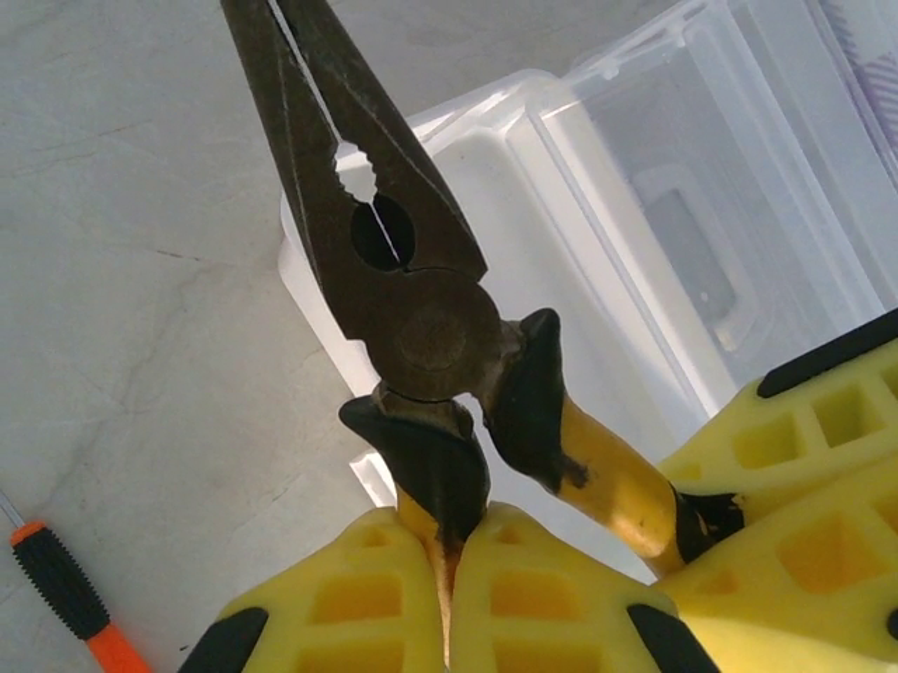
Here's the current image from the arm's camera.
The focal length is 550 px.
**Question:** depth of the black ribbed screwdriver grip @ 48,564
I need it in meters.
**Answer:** 0.194

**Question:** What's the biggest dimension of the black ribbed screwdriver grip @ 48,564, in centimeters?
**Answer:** 4.3

